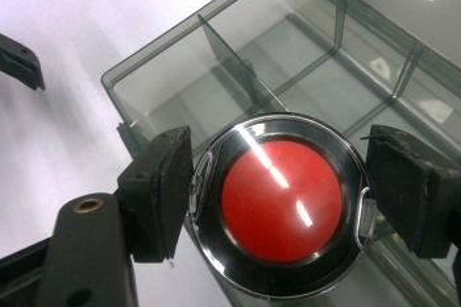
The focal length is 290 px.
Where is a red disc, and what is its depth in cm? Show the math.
Position in the image: (281, 187)
Opposite edges: (282, 141), (282, 261)
Span in the image = 261 - 141 = 120 px
True span ≈ 3.5 cm
Depth = focal length × true span / span in the image = 290 × 3.5 / 120 = 8.5 cm
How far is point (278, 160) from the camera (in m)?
0.087
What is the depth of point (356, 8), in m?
0.148
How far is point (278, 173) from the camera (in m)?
0.086
